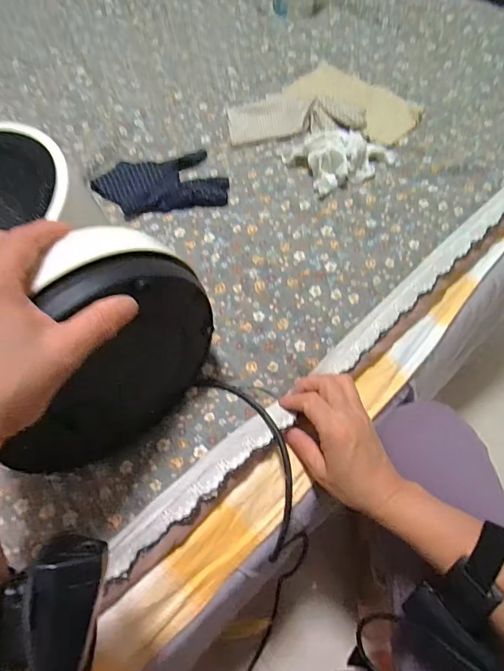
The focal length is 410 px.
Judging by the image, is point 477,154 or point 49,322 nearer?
point 49,322

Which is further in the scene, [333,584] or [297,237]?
[333,584]

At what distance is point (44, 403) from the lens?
0.730 feet

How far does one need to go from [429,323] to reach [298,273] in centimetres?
16.0

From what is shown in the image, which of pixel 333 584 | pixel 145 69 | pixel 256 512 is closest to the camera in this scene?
pixel 256 512

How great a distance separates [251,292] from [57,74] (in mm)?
551

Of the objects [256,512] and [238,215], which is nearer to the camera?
[256,512]

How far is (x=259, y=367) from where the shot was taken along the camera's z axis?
41.7 cm

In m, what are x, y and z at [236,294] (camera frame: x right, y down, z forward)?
(-0.017, -0.043, 0.431)

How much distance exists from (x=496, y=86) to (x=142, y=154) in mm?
503

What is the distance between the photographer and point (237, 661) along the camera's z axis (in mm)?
688

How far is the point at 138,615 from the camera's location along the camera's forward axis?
0.338 meters

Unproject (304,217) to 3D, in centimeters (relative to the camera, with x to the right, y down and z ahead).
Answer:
(6.0, -13.5, 46.9)

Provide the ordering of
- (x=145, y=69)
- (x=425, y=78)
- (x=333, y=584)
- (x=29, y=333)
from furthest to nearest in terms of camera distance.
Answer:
(x=333, y=584)
(x=145, y=69)
(x=425, y=78)
(x=29, y=333)

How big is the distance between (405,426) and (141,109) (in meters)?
0.557

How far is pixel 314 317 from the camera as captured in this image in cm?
42.7

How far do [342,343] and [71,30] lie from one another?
755mm

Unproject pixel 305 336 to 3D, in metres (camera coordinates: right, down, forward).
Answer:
(0.055, 0.001, 0.427)

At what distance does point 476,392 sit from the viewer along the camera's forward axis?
1368 millimetres

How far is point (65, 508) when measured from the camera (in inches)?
13.08

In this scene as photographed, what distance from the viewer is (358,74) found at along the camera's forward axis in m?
0.594

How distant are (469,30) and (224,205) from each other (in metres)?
0.515

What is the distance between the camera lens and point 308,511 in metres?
0.413
